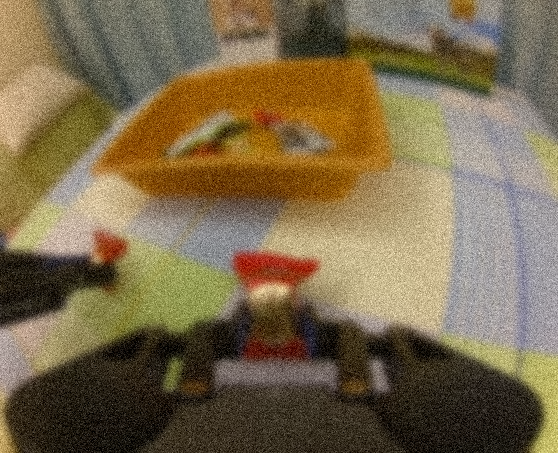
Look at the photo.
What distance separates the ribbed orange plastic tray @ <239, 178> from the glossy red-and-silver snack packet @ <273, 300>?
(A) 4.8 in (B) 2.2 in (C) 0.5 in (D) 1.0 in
A
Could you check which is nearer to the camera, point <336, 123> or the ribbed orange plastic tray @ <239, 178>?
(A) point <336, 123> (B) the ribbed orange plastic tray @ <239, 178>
B
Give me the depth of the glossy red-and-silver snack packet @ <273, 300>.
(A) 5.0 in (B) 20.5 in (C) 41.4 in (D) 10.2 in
A
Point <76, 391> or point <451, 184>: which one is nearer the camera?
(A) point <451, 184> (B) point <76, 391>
B
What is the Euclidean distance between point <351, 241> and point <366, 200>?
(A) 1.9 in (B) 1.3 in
A
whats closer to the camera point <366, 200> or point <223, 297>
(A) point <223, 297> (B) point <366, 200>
A
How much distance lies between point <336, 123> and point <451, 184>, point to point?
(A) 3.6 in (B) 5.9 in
B
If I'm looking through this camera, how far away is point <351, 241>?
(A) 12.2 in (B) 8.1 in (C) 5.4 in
B
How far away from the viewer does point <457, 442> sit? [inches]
1.3 in
